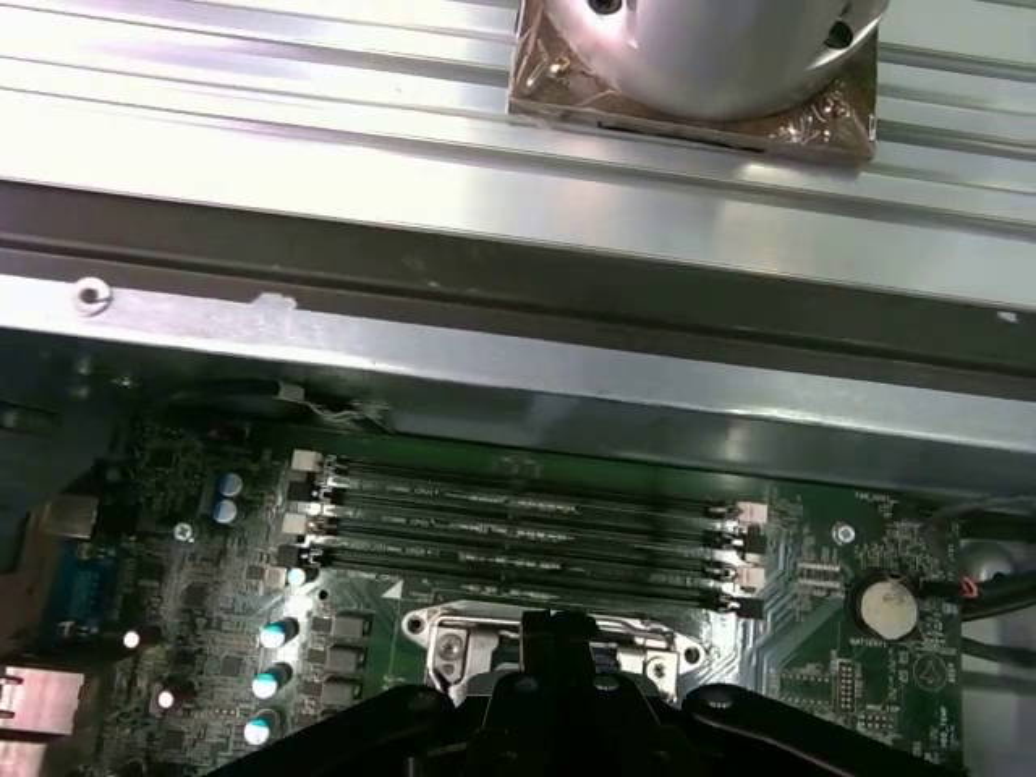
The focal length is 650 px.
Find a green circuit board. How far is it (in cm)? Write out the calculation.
Position in the image: (214, 586)
Edge pixels: (114, 598), (938, 598)
Span in pixels = 938 - 114 = 824 px
Physical span ≈ 28.4 cm
Distance = focal length · physical span / span in pixels = 650 · 28.4 / 824 = 22.4 cm
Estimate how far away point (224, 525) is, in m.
0.219
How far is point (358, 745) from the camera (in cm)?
9.4
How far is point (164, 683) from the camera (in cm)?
20.8
